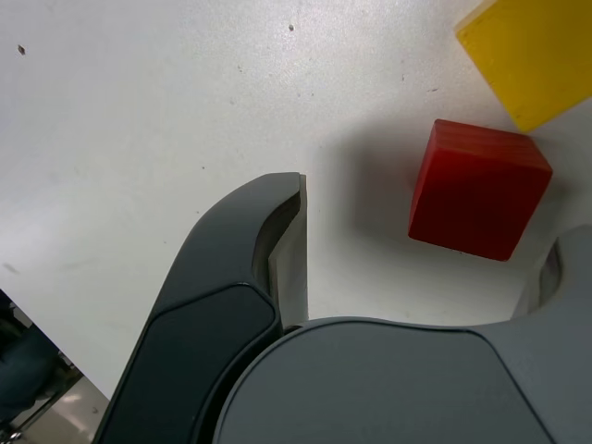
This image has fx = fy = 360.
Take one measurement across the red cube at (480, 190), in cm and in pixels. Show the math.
Actual size ≈ 5.1 cm
Endpoints: (465, 251), (496, 131)
Apparent size = √((496 - 465)² + (251 - 131)²) = 124 px
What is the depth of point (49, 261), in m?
0.33
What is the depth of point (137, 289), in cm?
30.1
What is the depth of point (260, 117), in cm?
18.6
